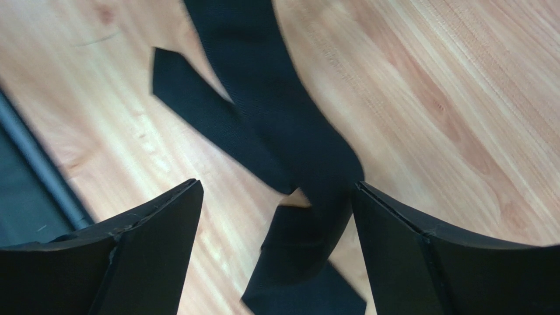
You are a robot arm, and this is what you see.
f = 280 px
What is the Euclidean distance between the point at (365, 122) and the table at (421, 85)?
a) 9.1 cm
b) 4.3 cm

b) 4.3 cm

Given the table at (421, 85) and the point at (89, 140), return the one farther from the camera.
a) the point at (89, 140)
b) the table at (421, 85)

a) the point at (89, 140)

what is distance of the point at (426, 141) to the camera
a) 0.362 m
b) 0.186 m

b) 0.186 m

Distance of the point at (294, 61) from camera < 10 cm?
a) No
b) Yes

a) No

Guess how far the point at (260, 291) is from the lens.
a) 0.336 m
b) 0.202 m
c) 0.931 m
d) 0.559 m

b) 0.202 m

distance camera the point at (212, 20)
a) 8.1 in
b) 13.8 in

a) 8.1 in

